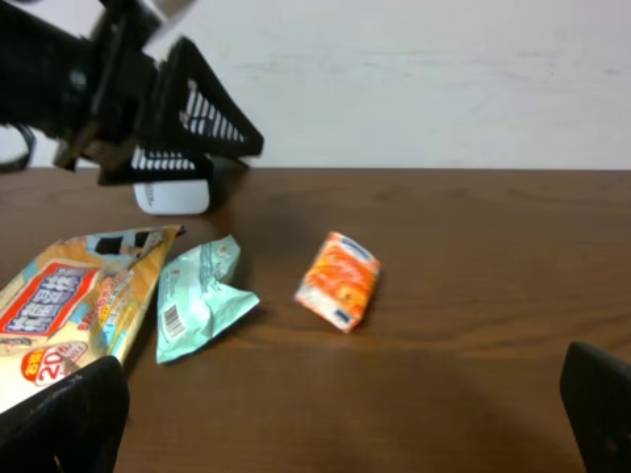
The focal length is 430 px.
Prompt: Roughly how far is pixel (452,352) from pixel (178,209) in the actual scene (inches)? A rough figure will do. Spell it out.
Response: fourteen inches

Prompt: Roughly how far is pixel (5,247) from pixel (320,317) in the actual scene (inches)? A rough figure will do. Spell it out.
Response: fourteen inches

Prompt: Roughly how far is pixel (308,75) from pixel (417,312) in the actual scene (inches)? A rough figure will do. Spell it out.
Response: fourteen inches

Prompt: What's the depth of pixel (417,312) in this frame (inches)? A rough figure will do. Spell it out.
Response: fourteen inches

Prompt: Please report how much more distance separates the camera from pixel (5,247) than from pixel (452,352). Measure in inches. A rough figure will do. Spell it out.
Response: seven inches

